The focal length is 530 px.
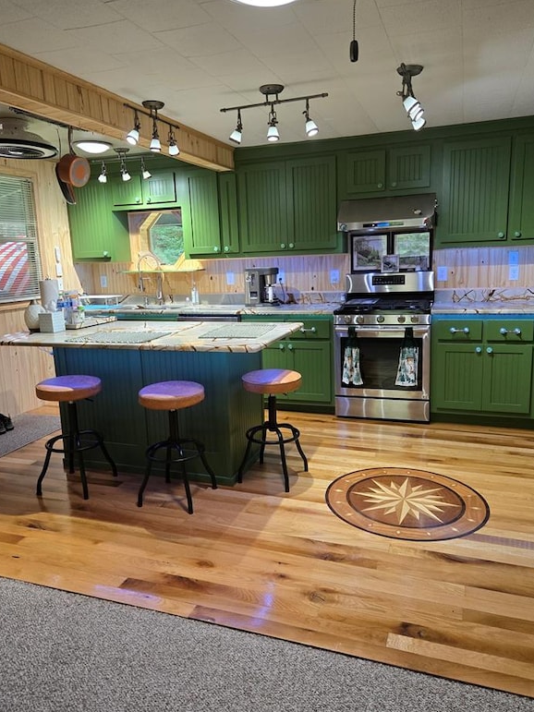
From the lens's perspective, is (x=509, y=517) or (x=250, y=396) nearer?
(x=509, y=517)

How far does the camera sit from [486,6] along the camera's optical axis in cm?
224

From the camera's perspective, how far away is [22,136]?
3.53 metres

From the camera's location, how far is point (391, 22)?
2.35 meters

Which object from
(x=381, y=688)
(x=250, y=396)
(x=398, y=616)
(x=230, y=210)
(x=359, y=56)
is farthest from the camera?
(x=230, y=210)

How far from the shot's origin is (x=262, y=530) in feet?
9.27

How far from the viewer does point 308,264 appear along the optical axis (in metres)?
5.29

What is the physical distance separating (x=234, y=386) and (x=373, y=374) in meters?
1.64

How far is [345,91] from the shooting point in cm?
339

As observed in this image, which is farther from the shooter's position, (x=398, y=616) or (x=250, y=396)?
(x=250, y=396)

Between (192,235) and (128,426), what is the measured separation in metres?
2.47

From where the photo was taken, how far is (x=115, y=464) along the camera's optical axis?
361 centimetres

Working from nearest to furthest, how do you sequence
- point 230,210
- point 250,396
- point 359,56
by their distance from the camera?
1. point 359,56
2. point 250,396
3. point 230,210

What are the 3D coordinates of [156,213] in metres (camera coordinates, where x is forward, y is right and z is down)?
(5.66, -1.20, -1.54)

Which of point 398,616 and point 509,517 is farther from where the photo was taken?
point 509,517

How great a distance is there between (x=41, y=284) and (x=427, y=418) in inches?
126

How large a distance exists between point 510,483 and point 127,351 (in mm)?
2580

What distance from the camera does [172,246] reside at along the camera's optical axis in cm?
569

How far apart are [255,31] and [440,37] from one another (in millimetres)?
902

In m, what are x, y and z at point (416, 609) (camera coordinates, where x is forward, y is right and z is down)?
(2.18, 0.61, 1.04)

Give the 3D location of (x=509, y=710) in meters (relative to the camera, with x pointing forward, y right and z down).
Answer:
(1.69, 0.77, 1.12)

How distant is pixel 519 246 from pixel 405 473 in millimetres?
2358

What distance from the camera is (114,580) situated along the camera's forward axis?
7.95 feet
